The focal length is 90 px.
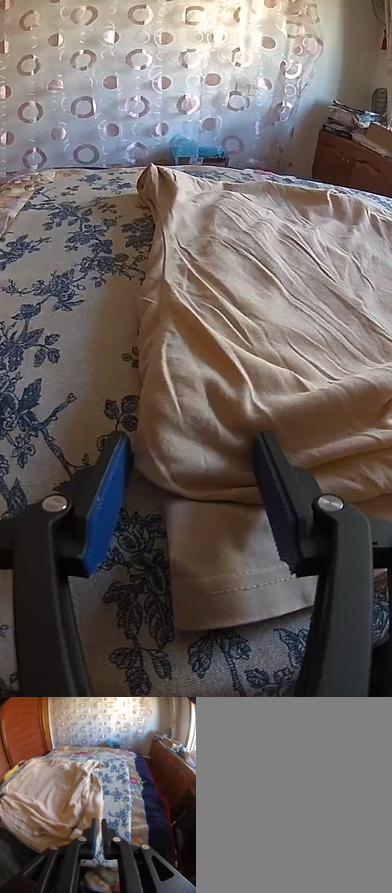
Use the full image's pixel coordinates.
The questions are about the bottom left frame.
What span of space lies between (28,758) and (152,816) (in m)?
1.488

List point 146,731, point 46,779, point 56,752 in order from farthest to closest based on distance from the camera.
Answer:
point 146,731 → point 56,752 → point 46,779

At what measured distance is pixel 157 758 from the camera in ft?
4.795

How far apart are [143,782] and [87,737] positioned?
1.764m

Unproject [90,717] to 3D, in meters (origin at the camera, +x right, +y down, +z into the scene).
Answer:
(-0.163, -1.692, 1.499)

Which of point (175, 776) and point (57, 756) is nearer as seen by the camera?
point (57, 756)

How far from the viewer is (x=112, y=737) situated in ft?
5.842

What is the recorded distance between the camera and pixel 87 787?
0.254 metres

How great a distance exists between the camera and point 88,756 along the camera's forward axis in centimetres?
47.4

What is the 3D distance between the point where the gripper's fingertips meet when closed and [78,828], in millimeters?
73

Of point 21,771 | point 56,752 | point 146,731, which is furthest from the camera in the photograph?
point 146,731

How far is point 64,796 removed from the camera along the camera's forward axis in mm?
252

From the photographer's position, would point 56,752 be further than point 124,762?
Yes

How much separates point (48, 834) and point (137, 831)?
444mm

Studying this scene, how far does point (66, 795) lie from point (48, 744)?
242.6cm

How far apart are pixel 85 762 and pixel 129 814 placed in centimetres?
22.7

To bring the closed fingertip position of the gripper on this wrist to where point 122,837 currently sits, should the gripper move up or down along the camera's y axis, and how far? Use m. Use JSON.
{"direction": "down", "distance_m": 0.052}

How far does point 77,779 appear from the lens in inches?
11.02

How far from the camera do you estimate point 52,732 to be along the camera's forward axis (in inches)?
70.31

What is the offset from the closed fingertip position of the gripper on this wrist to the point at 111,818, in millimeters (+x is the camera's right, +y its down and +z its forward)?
(32, 18, 89)

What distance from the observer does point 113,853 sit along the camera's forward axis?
2.55 inches

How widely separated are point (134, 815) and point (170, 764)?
1.183 metres

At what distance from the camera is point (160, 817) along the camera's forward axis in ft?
1.613

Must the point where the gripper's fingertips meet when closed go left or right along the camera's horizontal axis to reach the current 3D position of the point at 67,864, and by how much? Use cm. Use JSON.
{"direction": "left", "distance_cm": 2.2}

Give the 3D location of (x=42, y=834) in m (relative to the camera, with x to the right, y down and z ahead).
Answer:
(-0.128, 0.091, 0.174)

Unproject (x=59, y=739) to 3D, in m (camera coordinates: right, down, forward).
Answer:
(-0.993, -1.435, 1.931)

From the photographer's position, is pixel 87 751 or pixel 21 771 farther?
pixel 87 751
